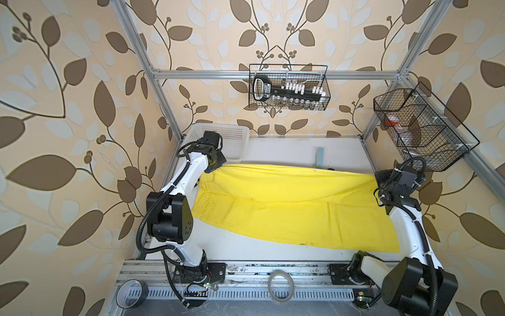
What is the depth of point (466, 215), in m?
0.659
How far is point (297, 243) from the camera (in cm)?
83.3
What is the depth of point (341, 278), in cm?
73.9
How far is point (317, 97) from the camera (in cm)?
84.3
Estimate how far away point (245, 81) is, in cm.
97.7
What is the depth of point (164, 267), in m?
0.755
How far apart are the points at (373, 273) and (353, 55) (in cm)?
87.0
